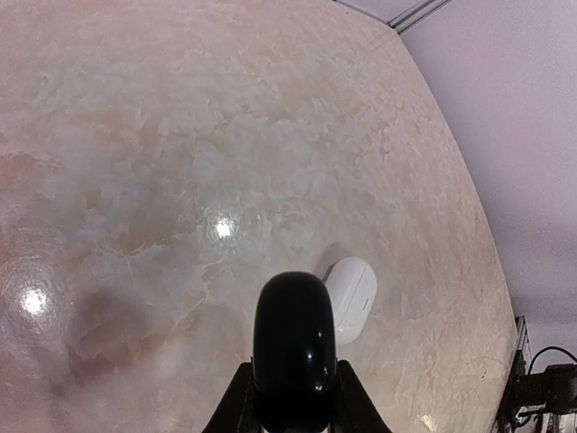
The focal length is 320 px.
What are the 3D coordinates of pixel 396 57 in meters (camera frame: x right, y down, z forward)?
(0.188, -0.281, 0.492)

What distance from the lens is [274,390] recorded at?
0.065 meters

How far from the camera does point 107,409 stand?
0.113 metres

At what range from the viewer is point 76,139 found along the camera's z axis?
0.141m

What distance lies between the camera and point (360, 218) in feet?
0.886

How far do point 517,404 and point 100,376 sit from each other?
63.1 centimetres

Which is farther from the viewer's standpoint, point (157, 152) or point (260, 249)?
point (260, 249)

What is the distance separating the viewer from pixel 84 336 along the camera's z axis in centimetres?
11.9

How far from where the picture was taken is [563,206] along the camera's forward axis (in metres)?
0.481

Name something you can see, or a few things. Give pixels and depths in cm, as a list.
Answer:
- black disc (295,346): 6.8 cm
- table (136,135): 16.5 cm
- charging case (352,299): 20.0 cm

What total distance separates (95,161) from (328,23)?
35.6 centimetres

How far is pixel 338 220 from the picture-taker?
0.252 metres

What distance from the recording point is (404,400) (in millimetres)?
240

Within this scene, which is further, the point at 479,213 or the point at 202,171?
the point at 479,213

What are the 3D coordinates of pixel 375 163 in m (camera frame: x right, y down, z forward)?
(0.088, -0.055, 0.316)

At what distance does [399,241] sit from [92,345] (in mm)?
272

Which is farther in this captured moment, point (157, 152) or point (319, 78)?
point (319, 78)

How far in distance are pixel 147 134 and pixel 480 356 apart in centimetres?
47.3
